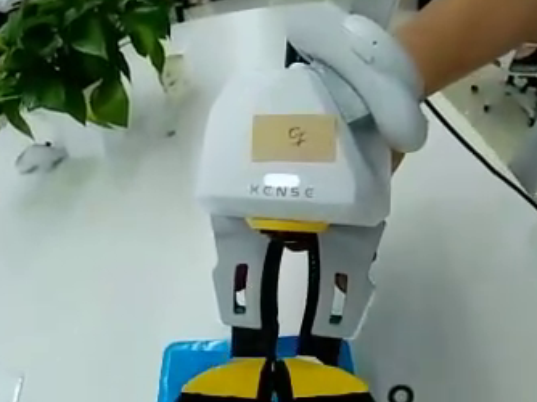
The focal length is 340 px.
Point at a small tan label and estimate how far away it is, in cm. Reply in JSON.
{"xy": [282, 139], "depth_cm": 9.9}
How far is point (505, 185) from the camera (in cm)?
34.8
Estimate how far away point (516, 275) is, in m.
0.259
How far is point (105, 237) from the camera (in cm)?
37.6
